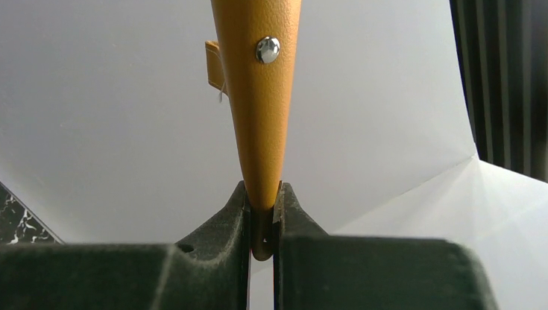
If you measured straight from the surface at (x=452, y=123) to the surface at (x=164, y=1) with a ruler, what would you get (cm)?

72.3

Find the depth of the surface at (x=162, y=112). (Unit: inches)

24.6

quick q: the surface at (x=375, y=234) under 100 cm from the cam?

Yes

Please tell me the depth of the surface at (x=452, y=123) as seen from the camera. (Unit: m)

0.816

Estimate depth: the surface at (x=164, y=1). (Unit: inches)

21.8

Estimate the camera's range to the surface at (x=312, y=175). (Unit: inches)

29.4

